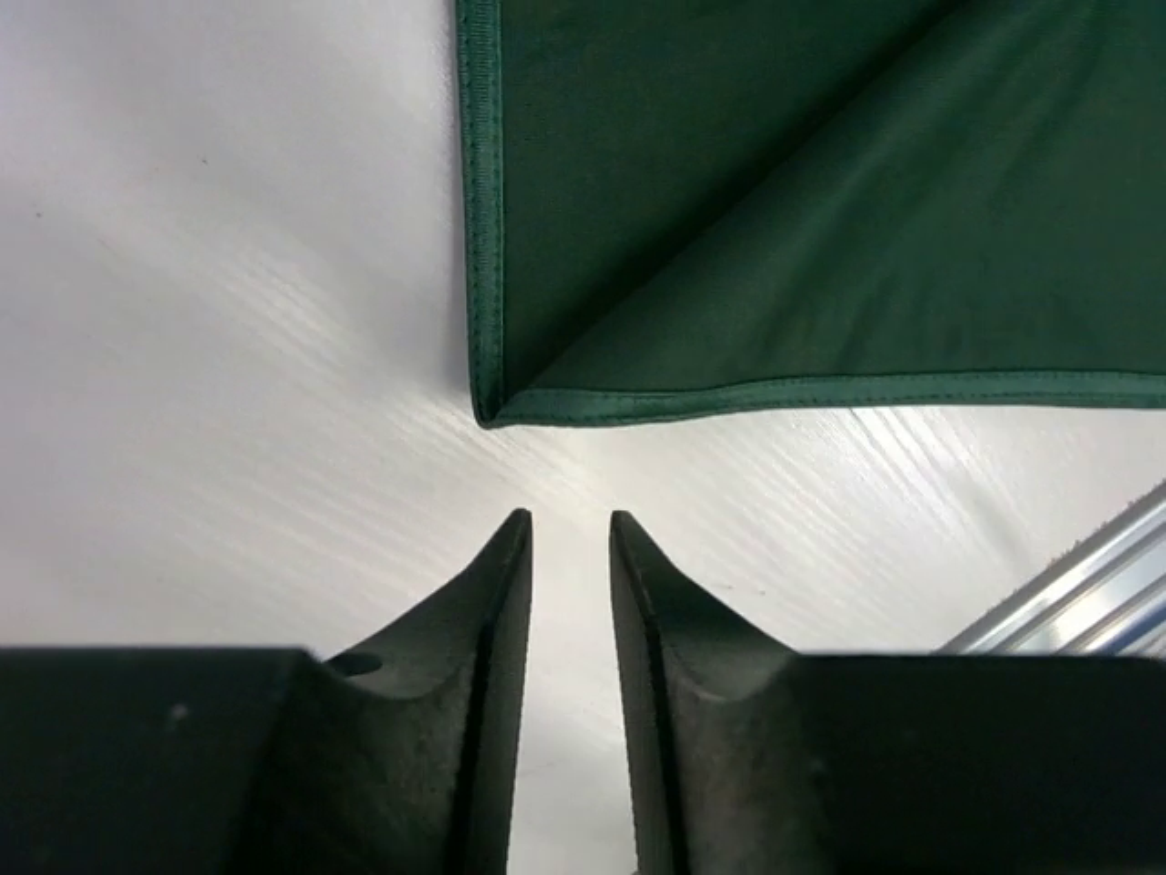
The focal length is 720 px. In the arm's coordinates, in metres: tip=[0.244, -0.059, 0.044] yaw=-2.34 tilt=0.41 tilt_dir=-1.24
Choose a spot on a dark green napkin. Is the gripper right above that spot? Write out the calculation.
Dark green napkin: pixel (742, 205)
Going straight down, the gripper lands at: (542, 443)
Offset right in the image ≈ 0.045 m
Offset up in the image ≈ 0.057 m
Image right, in the arm's axes = (cos(yaw), sin(yaw)) = (cos(-2.34), sin(-2.34)) = (-0.696, -0.718)
Image up, in the arm's axes = (-sin(yaw), cos(yaw)) = (0.718, -0.696)
Move = offset right × image right + offset up × image up = 0.045 × (-0.696, -0.718) + 0.057 × (0.718, -0.696) = (0.010, -0.072) m
Target = tip + move = (0.244, -0.059) + (0.010, -0.072) = (0.254, -0.131) m
Length of the move = √(0.010² + (-0.072)²) = 0.073 m
Lined up (within 0.02 m)? 0.073 ≥ 0.02, so no
